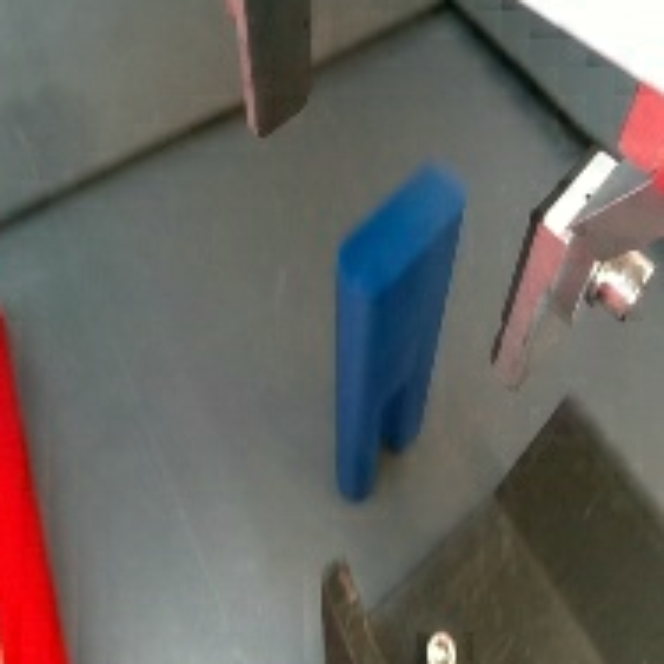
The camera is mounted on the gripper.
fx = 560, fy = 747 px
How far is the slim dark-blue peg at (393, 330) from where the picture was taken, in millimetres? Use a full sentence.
From the viewpoint of this photo, the slim dark-blue peg at (393, 330) is 152 millimetres away.
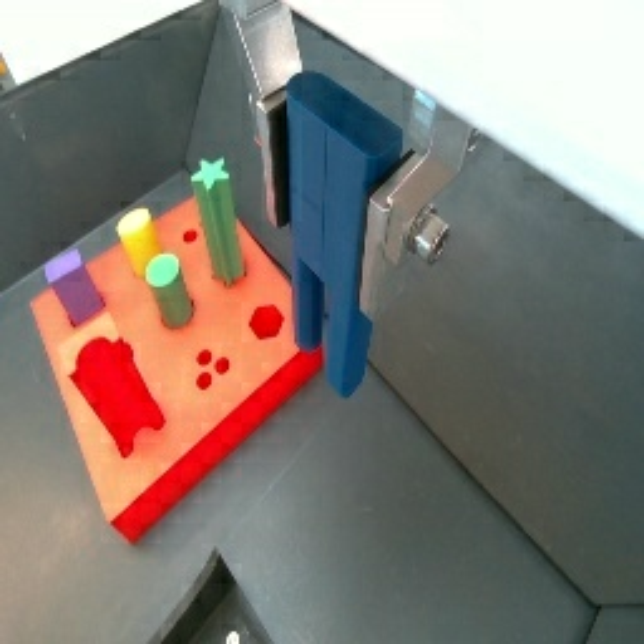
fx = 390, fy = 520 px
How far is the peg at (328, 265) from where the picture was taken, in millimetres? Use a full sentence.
From the viewpoint of this photo, the peg at (328, 265) is 139 millimetres away.
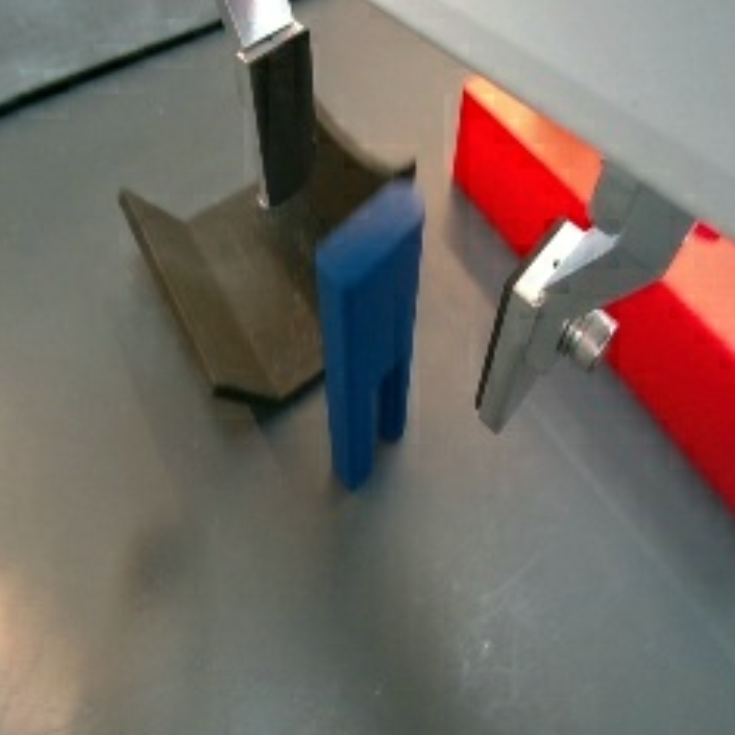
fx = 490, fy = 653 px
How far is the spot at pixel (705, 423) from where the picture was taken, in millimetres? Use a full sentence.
From the viewpoint of this photo, the spot at pixel (705, 423) is 212 millimetres away.
